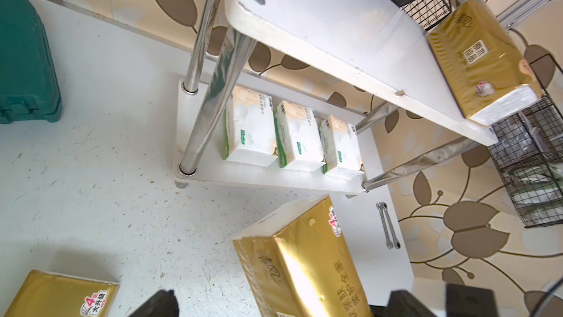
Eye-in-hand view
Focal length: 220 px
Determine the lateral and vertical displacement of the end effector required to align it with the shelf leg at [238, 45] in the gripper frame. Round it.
0.04 m left, 0.09 m up

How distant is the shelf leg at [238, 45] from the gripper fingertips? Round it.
0.17 m

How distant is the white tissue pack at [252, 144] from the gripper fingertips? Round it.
0.32 m

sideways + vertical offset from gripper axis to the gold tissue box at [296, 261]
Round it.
0.01 m right, 0.04 m down

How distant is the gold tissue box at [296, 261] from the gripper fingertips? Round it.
0.08 m

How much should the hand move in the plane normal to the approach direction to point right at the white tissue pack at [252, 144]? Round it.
0.05 m left, 0.04 m down

